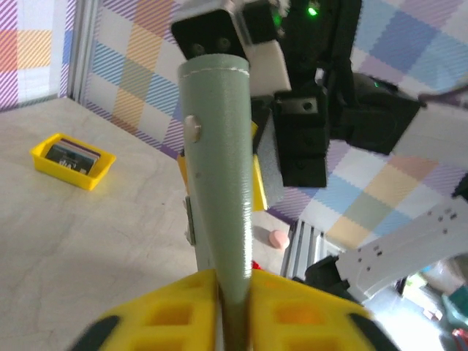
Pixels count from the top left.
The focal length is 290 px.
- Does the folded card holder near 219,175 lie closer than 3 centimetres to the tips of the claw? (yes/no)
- No.
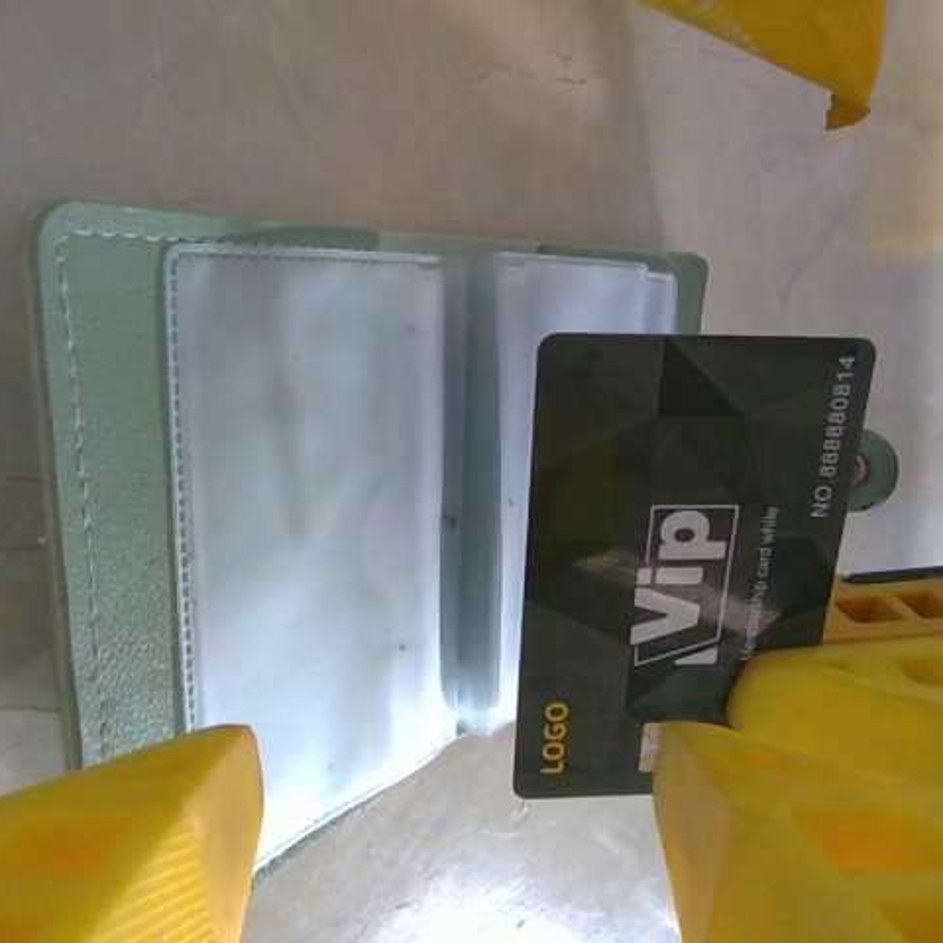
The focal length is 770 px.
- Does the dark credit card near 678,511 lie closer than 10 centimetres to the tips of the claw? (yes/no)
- Yes.
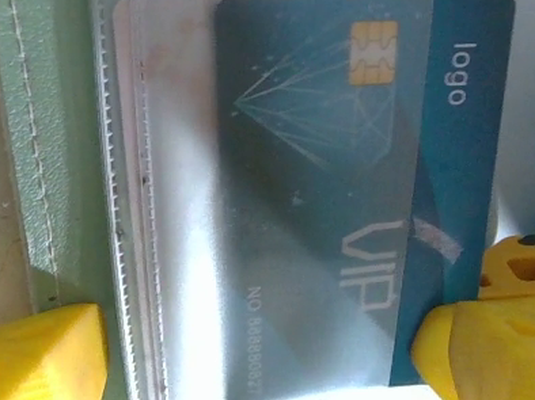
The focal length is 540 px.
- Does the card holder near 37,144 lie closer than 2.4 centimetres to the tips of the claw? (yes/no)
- No.
